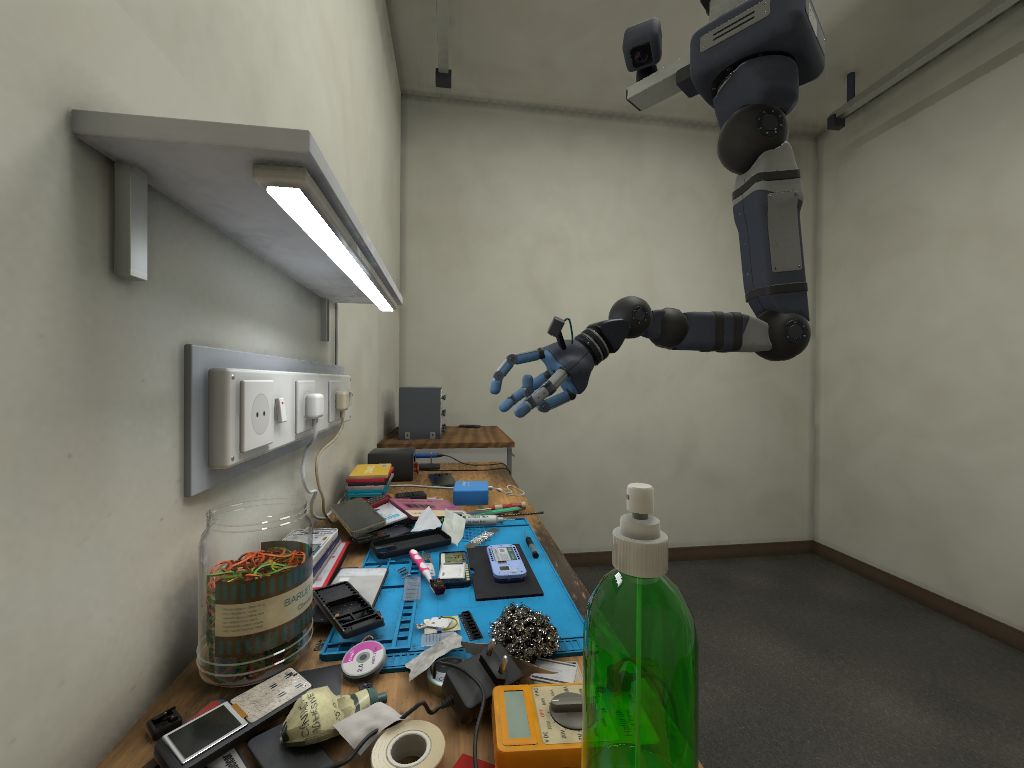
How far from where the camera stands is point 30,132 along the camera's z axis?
271 mm

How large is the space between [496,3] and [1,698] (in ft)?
7.52

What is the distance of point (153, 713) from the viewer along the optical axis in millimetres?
376

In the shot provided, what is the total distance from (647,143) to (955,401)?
2000 millimetres

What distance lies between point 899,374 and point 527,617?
2.60 meters

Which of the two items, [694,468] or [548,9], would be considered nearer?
[548,9]

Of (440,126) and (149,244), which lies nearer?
(149,244)

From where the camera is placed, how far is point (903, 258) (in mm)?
2137

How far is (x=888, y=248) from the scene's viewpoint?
2.21 meters

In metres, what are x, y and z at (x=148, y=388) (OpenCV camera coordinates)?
(-0.325, 0.004, 0.379)

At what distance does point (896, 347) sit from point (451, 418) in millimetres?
2337

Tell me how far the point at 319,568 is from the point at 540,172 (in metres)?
2.34

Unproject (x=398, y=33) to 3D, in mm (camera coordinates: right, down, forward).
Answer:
(-504, -1556, 1878)

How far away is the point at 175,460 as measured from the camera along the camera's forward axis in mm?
417

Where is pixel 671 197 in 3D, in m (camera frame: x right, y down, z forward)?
(0.943, -1.102, 2.501)

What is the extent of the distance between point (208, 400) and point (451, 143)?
89.90 inches

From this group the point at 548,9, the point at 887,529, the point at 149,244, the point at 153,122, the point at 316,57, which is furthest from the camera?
the point at 887,529

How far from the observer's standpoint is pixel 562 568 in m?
0.68

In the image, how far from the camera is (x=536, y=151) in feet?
7.81

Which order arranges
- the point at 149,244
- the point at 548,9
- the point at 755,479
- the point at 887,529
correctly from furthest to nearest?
the point at 755,479 > the point at 887,529 > the point at 548,9 > the point at 149,244

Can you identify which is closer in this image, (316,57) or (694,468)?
(316,57)

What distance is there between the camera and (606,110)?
7.871 ft

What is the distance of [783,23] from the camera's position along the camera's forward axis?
626 mm
